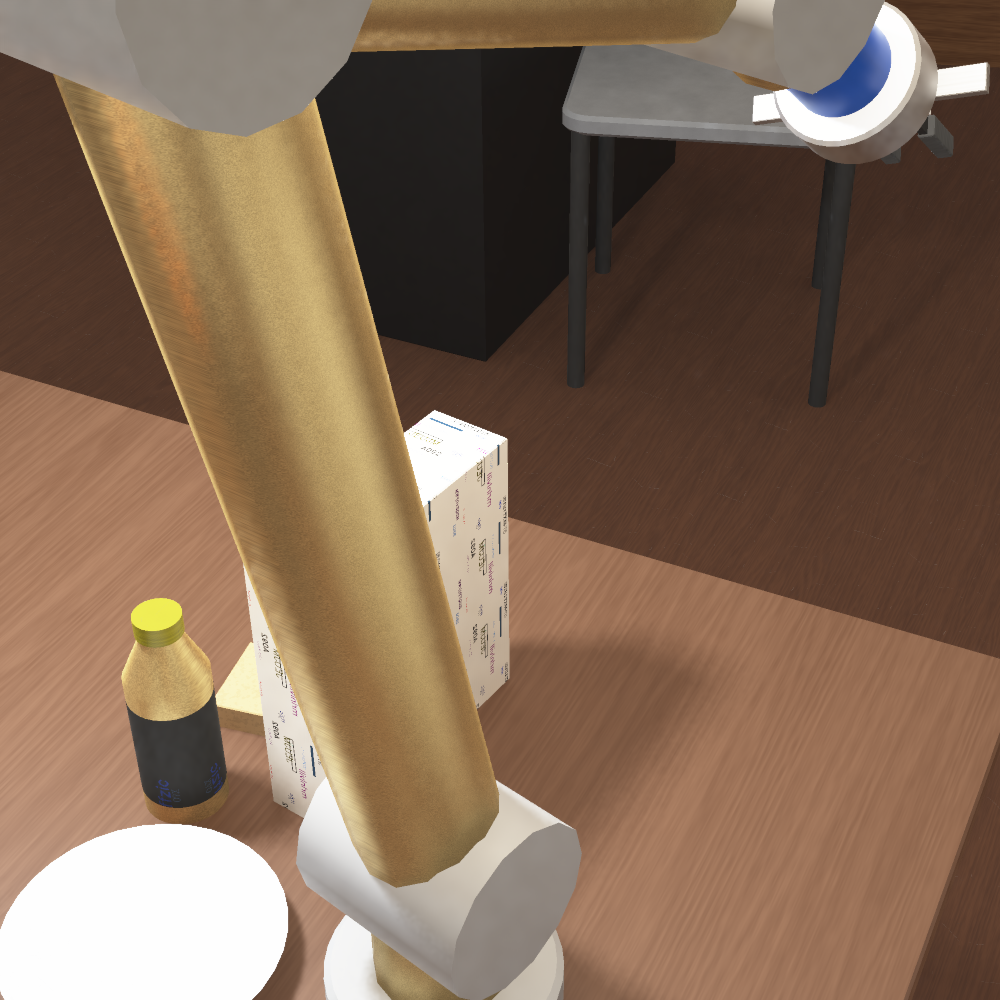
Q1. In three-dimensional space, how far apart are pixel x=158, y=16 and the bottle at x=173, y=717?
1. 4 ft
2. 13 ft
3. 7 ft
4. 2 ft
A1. 4

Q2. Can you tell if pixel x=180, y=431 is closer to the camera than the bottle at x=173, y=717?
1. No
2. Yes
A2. 1

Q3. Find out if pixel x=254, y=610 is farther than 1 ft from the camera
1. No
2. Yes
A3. 2

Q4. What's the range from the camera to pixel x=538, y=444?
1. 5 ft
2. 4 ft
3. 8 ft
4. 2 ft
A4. 3

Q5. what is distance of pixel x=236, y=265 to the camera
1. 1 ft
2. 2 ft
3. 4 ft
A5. 2

